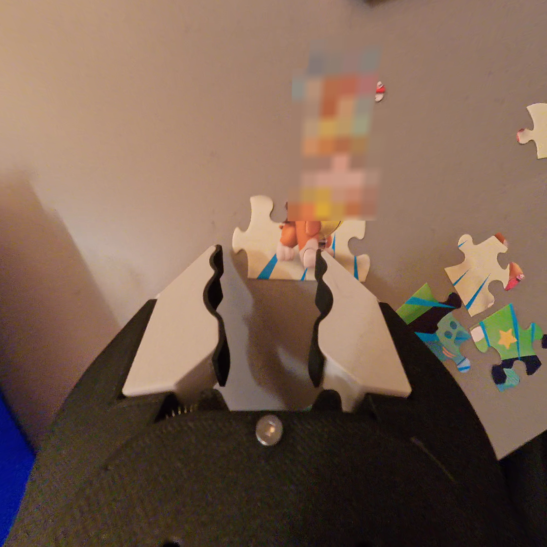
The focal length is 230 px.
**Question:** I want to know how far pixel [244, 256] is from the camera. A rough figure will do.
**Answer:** 16 centimeters

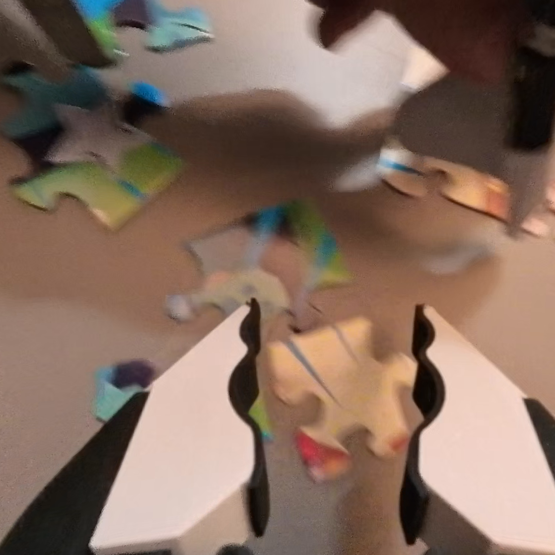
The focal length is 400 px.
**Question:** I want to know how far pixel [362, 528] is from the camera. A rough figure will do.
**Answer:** 14 centimeters

